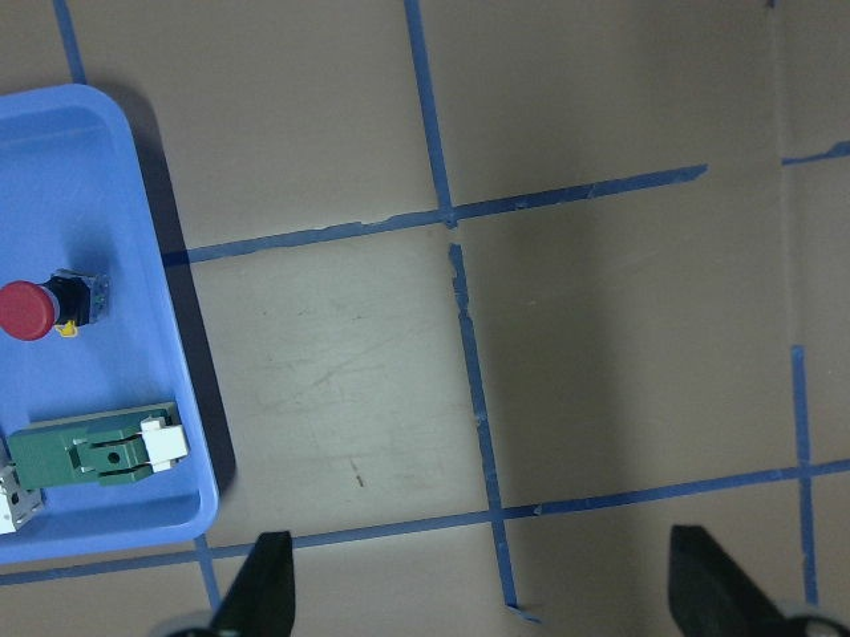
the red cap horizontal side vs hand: Left.
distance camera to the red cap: 39 cm.
